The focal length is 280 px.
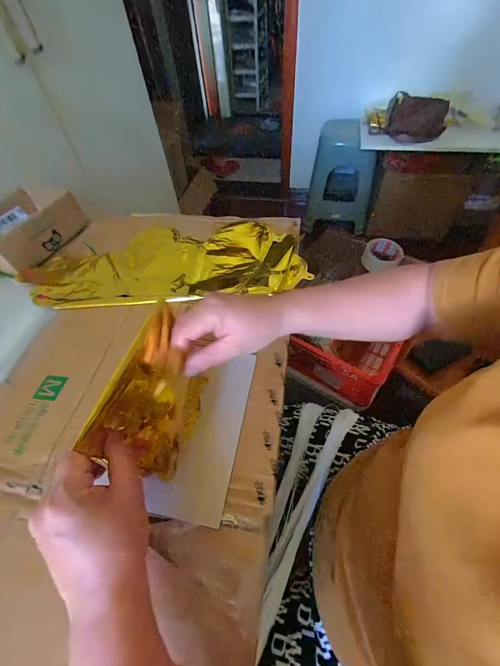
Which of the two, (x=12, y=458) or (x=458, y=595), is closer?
(x=458, y=595)

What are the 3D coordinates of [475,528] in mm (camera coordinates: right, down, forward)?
(123, 107, 155)

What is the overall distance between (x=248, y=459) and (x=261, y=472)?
0.060ft

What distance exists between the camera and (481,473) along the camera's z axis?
163mm

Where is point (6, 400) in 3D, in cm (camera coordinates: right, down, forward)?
(-31.3, 8.6, 36.3)

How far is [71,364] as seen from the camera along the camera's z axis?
385 millimetres

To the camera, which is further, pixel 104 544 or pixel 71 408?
pixel 71 408

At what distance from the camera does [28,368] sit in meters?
0.390

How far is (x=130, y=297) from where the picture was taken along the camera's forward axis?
447 millimetres

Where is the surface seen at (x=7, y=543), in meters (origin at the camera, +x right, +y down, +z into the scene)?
(-0.228, 0.197, 0.266)

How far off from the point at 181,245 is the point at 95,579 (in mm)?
490

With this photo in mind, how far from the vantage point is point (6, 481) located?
0.987 feet

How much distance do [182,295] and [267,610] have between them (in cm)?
46.1

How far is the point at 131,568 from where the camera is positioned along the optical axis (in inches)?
7.37

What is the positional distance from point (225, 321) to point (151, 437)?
0.122 metres

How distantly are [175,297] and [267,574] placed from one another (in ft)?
1.423

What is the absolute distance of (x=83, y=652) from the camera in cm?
16.5

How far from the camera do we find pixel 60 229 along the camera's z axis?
0.546 meters

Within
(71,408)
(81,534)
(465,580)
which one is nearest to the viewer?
(465,580)

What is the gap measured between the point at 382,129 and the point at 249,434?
6.382ft

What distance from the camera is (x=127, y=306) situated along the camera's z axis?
1.439ft

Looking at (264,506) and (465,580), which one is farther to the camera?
(264,506)

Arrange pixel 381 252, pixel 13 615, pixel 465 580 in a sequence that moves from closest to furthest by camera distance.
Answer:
pixel 465 580, pixel 13 615, pixel 381 252
